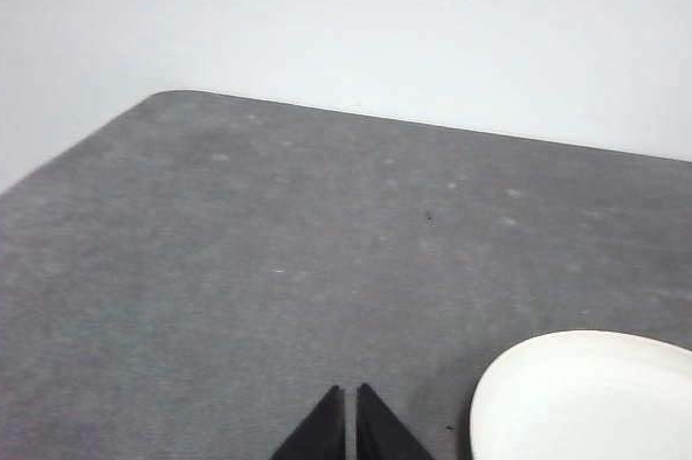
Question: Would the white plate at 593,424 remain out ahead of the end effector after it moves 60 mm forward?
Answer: Yes

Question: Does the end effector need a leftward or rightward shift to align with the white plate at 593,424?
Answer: right

